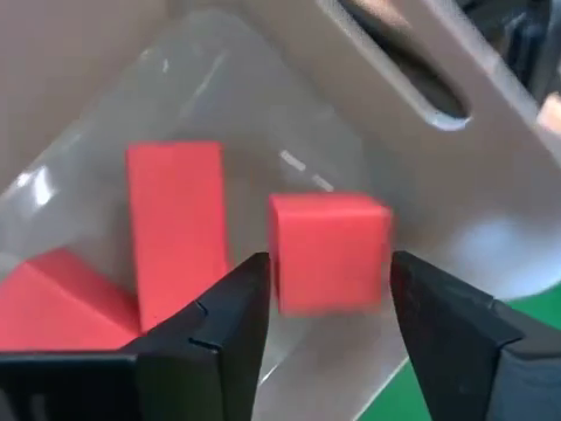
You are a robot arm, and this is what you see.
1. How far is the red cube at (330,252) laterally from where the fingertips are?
Left by 0.004 meters.
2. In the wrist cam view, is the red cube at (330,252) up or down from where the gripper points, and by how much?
Up by 0.008 meters.
